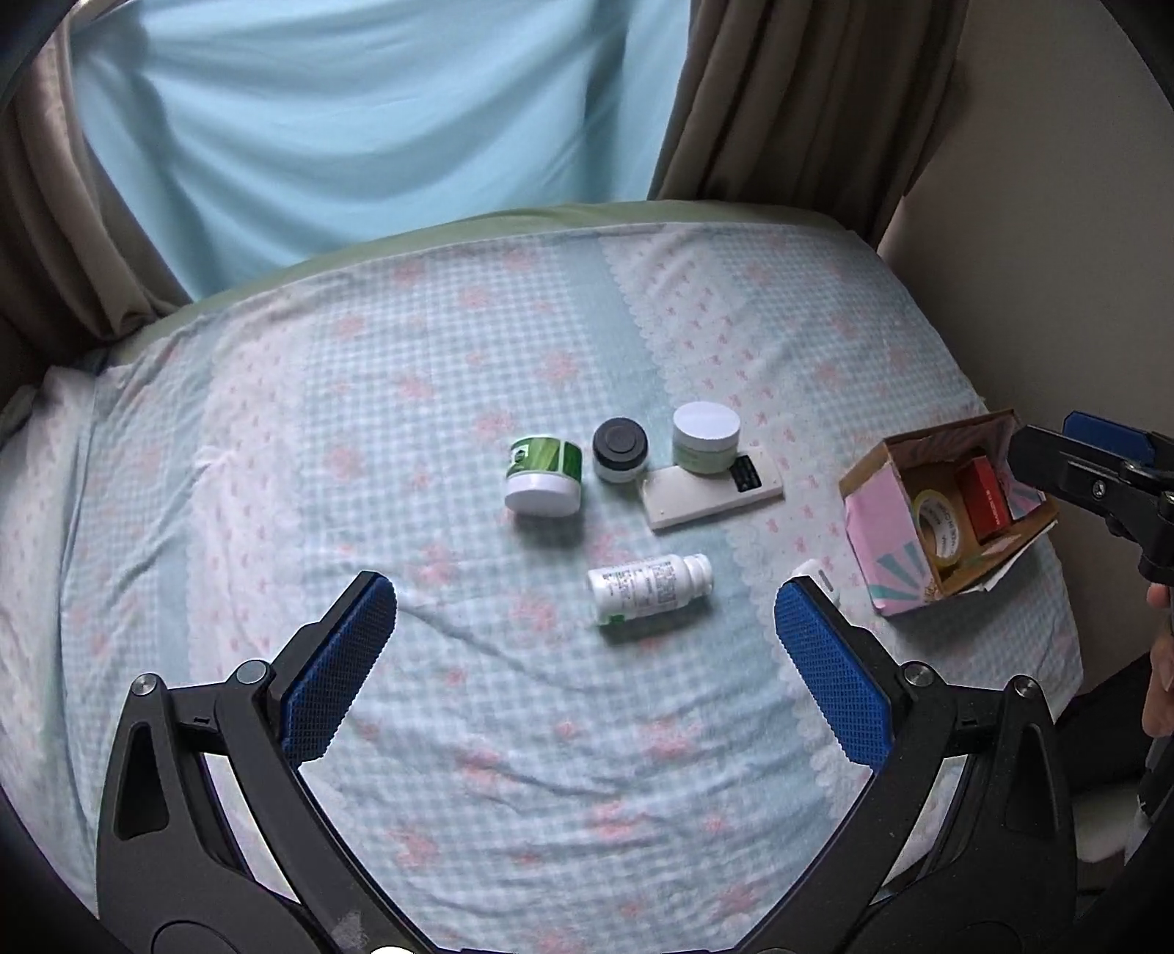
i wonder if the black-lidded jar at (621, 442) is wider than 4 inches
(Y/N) N
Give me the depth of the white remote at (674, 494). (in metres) 0.433 metres
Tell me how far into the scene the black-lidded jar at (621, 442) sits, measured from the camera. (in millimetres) 424 millimetres
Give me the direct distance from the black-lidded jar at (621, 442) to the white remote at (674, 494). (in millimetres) 74 millimetres
